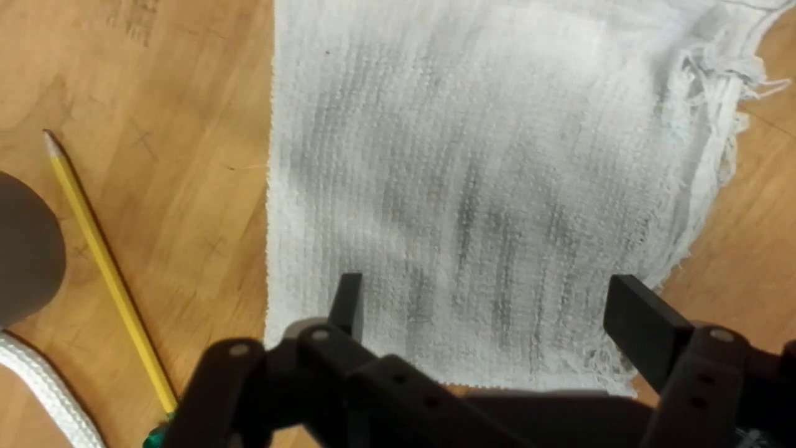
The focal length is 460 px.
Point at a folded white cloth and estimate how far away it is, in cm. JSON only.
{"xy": [472, 155], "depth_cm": 22.3}
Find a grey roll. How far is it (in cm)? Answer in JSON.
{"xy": [28, 248], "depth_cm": 24.4}
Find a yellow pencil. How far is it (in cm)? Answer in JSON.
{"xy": [112, 268], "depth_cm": 25.8}
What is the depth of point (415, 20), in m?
0.21
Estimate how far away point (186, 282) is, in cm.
26.1
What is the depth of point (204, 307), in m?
0.26
